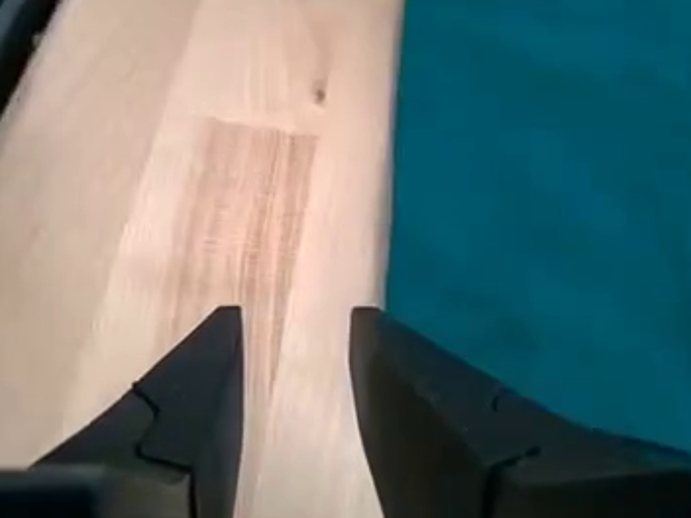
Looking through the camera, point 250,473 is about 0.139 m away.
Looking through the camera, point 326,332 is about 0.157 m away.
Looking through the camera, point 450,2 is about 0.216 m away.
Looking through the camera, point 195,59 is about 0.192 m away.
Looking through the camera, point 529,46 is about 0.210 m away.
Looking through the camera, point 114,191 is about 0.167 m away.
